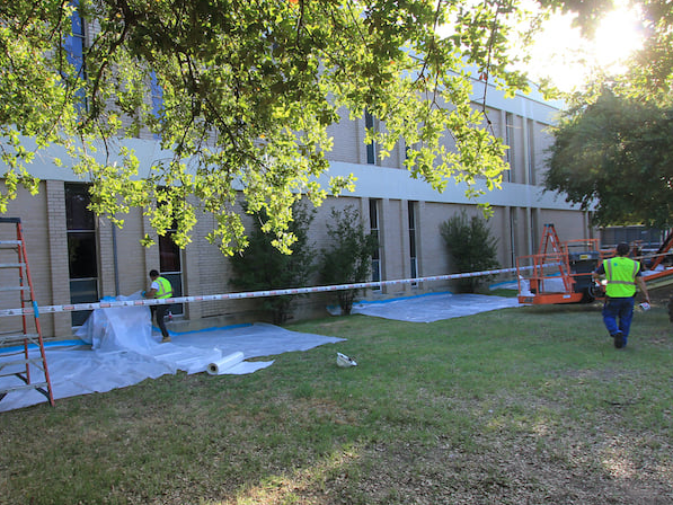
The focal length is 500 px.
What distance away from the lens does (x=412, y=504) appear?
3622 millimetres

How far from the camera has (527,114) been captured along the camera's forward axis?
25090 millimetres

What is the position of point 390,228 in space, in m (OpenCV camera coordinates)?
(1.88, -0.87, 18.08)

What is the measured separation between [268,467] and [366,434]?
1.13m

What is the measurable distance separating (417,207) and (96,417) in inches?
603

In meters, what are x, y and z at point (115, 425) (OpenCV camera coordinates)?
(-2.49, 1.94, 5.47)

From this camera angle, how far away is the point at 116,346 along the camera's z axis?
30.8 ft

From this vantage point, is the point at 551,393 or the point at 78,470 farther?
the point at 551,393

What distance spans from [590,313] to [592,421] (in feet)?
29.8

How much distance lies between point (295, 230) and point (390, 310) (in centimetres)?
402

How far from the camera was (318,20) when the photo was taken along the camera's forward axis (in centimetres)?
527

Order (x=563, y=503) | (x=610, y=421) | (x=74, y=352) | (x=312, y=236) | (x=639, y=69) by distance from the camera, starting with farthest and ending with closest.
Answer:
(x=312, y=236)
(x=74, y=352)
(x=639, y=69)
(x=610, y=421)
(x=563, y=503)

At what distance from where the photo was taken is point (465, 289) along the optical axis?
20.6m

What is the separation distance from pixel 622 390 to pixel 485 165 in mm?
3241

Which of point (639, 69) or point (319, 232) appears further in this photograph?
point (319, 232)

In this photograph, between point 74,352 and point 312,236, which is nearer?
point 74,352

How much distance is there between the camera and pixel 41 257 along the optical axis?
9924mm

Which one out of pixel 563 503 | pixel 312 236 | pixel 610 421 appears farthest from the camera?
pixel 312 236

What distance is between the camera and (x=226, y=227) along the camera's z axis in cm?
723

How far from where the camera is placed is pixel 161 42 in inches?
185

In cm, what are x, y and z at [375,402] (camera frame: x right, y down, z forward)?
(45, 178, 600)

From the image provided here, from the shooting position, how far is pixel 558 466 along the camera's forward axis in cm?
426

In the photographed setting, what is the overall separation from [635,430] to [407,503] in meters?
2.73
